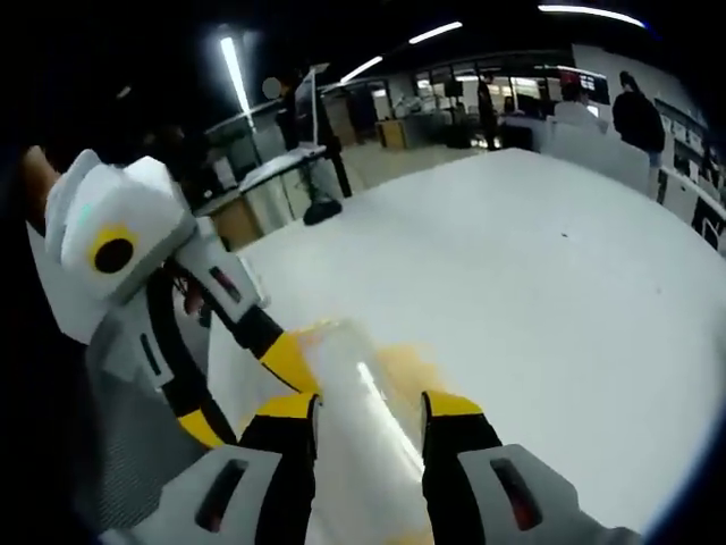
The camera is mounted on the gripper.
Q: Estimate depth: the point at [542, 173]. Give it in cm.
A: 53.6
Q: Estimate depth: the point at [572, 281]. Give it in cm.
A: 23.4
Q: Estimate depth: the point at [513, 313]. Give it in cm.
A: 23.3
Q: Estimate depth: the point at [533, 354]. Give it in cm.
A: 18.8
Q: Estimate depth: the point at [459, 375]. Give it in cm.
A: 20.1
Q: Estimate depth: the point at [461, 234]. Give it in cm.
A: 37.5
